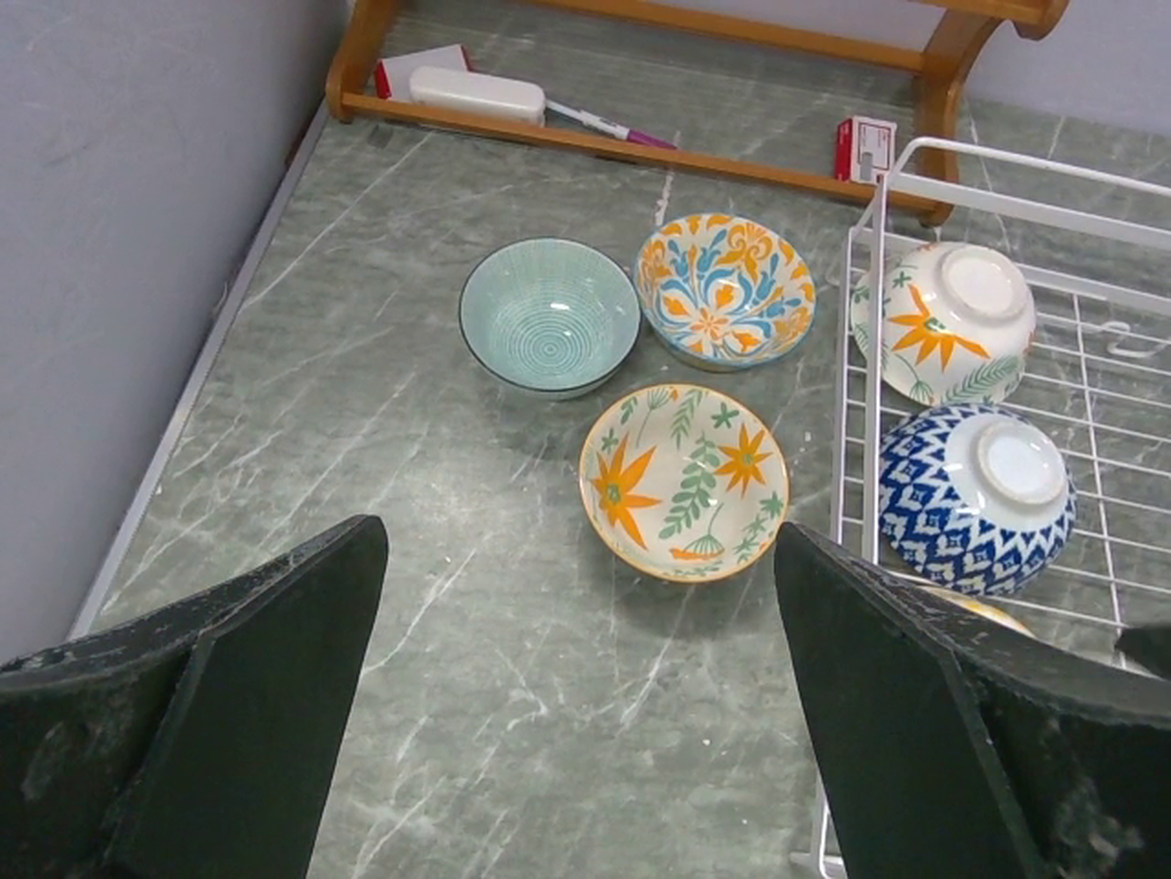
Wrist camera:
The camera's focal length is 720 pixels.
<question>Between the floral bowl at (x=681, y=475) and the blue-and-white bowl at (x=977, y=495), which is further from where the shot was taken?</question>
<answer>Between the blue-and-white bowl at (x=977, y=495) and the floral bowl at (x=681, y=475), the more distant from the lens is the floral bowl.</answer>
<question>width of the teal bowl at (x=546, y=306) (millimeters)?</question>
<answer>The real width of the teal bowl at (x=546, y=306) is roughly 110 mm.</answer>
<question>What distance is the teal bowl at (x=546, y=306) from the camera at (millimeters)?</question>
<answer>The distance between the lens and the teal bowl at (x=546, y=306) is 475 mm.</answer>
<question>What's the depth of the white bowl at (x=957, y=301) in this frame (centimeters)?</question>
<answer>In this image, the depth of the white bowl at (x=957, y=301) is roughly 42.0 cm.</answer>
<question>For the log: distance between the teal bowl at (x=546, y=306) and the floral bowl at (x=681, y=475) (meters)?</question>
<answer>The distance separating the teal bowl at (x=546, y=306) and the floral bowl at (x=681, y=475) is roughly 0.142 m.</answer>
